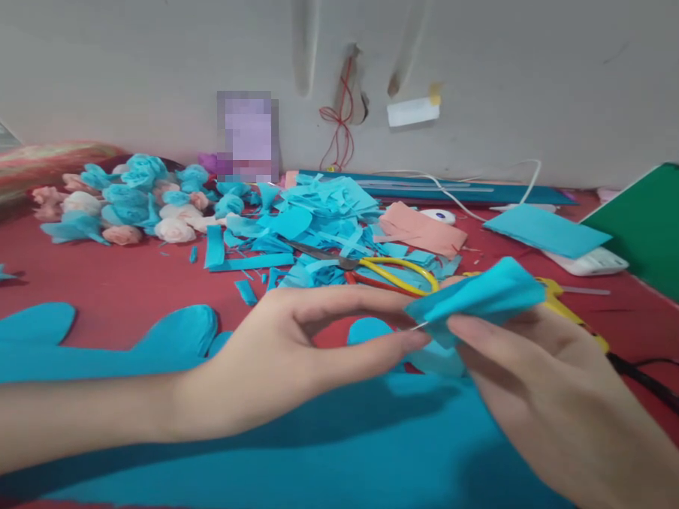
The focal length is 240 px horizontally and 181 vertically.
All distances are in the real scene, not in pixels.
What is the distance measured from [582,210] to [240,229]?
629 millimetres

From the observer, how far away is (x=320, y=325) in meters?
0.15

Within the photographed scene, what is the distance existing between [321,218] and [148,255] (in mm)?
214

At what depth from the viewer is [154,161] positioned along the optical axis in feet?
0.95

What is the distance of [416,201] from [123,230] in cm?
42.3

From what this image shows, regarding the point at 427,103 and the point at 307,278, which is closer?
the point at 307,278

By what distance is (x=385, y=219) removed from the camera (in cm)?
34.4

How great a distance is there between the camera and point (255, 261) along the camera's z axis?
26.8 centimetres

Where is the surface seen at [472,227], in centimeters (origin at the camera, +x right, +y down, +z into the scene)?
(21.0, -5.7, 38.4)

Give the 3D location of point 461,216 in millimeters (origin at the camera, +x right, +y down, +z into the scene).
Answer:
(207, -87, 410)

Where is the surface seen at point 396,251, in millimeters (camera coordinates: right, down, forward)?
(74, -6, 313)

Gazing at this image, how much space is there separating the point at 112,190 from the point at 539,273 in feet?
1.74

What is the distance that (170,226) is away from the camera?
0.877 ft

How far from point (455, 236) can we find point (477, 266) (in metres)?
0.06

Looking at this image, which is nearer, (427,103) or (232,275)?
(232,275)

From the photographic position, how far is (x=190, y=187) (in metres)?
0.30

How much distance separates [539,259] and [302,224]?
1.092ft

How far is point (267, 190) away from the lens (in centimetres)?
34.8

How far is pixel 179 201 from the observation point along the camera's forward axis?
0.892 ft

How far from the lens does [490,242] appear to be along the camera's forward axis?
358mm
